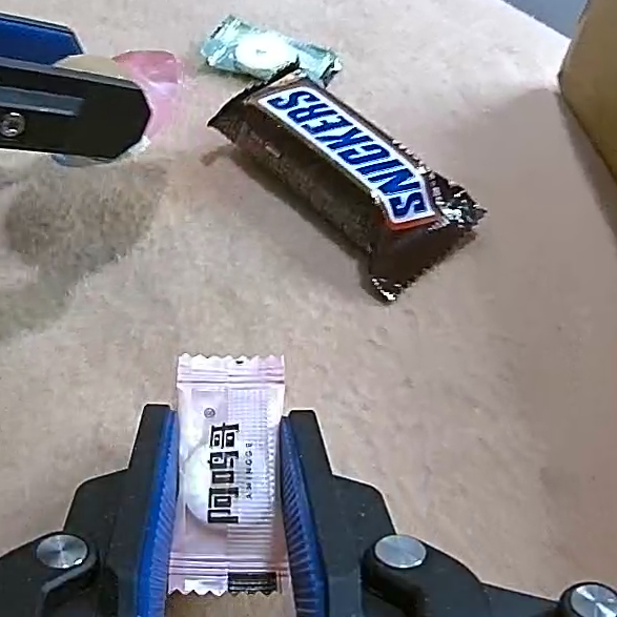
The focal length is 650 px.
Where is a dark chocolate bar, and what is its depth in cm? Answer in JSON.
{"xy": [348, 170], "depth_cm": 16.7}
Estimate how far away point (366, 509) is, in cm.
9.1
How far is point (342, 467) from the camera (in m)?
0.14
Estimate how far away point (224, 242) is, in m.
0.18
